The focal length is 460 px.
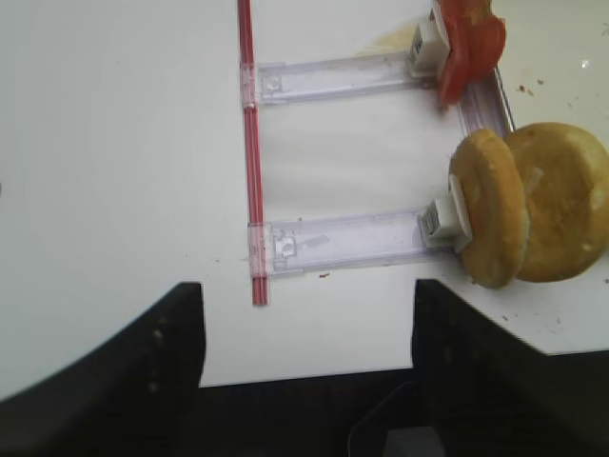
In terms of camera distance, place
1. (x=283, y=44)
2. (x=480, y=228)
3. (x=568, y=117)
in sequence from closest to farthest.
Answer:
(x=480, y=228) < (x=568, y=117) < (x=283, y=44)

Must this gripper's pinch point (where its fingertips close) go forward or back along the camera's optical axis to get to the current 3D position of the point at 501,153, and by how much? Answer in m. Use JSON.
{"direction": "forward", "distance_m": 0.120}

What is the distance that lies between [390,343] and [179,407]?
0.737ft

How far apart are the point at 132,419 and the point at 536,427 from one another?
0.059 m

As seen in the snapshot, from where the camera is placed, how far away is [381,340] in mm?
305

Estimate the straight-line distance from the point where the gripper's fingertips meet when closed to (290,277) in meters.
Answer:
0.202

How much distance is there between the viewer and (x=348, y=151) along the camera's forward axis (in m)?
0.350

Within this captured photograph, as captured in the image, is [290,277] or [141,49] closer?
[290,277]

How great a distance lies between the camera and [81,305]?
0.323 meters

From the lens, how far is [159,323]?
0.304 ft

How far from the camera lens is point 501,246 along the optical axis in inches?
9.34

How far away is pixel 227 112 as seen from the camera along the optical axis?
368 mm

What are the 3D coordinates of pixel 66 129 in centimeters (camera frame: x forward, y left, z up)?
(37.1, 18.9, 6.0)

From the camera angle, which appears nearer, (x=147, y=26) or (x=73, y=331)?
(x=73, y=331)

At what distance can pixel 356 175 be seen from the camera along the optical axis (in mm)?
344

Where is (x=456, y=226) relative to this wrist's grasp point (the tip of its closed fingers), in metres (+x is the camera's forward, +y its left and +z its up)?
(0.159, -0.089, 0.016)

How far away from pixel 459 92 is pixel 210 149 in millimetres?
186

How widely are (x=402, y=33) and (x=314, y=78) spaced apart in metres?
0.084

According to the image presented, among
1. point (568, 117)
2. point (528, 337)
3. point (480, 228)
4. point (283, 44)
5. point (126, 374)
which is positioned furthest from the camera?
point (283, 44)

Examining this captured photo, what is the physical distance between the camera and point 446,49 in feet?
1.067

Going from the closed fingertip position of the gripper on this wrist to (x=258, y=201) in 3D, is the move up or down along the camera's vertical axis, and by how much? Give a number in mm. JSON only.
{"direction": "up", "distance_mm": 32}

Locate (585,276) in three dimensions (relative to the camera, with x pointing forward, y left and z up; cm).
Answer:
(31.2, -18.6, -4.6)

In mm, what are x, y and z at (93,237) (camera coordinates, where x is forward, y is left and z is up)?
(339, 153, -22)

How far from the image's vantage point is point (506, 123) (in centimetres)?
34.4

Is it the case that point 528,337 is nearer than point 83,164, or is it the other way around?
point 528,337

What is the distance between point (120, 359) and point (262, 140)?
289 millimetres

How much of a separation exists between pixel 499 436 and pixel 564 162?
8.74 inches
